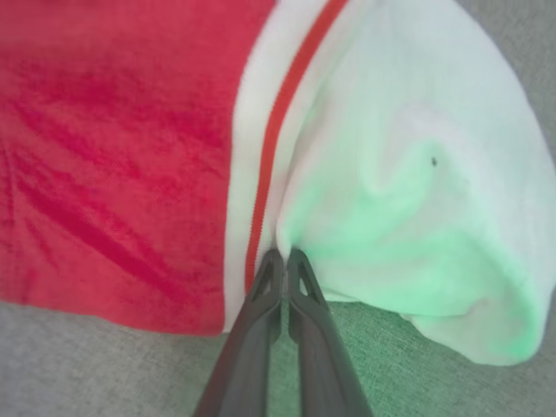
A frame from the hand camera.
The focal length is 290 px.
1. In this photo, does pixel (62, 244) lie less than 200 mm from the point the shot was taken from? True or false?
True.
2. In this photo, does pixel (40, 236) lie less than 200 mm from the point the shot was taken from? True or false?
True.
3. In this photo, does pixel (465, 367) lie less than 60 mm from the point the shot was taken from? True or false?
False.
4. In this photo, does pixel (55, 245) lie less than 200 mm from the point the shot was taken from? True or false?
True.
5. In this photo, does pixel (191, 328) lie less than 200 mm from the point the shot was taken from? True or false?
True.
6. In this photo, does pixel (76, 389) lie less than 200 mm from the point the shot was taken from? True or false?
True.
